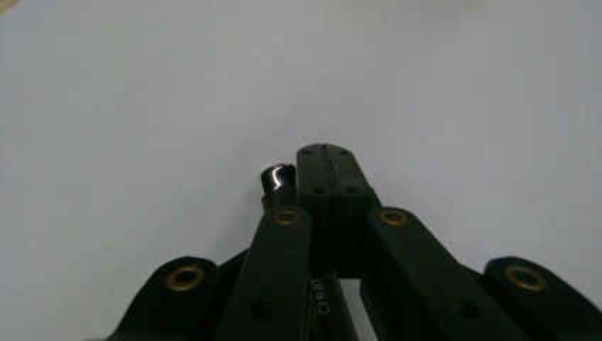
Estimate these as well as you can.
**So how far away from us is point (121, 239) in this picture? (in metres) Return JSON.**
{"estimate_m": 0.129}

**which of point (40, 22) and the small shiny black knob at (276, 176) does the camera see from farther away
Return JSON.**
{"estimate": "point (40, 22)"}

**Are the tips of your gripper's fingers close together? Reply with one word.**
Yes

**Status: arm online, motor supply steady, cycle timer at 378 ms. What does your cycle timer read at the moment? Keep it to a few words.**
378 ms

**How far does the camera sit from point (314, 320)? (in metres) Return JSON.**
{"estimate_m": 0.082}

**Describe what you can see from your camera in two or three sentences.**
My black gripper fingers reach in from the bottom of the view over a plain, pale surface. Partly hidden beneath them is a slim dark object with a shiny end and some light lettering on its side. The rest of the surface is mostly empty, apart from a few tiny specks.

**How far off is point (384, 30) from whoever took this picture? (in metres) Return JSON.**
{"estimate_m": 0.161}

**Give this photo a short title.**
Gripper Above a Slim Dark Object

